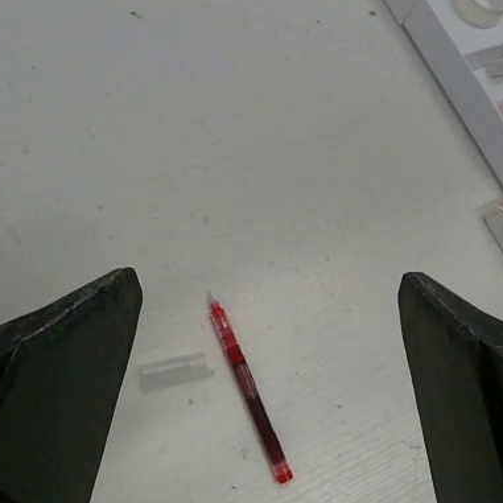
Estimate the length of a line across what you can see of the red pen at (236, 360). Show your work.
Actual size ≈ 12.4 cm
Edge pixels: (209, 292), (286, 481)
Size in the image = √((286 - 209)² + (481 - 292)²) = 204 px
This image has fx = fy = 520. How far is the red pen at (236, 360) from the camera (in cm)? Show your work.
Distance from the camera = focal length · actual size / size in the image = 520 · 12.4 / 204 = 31.6 cm
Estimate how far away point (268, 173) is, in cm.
38.2
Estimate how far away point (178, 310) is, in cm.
33.1
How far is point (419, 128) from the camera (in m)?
0.429
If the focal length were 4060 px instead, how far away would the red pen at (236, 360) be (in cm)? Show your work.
Distance from the camera = focal length · actual size / size in the image = 4060 · 12.4 / 204 = 246.8 cm
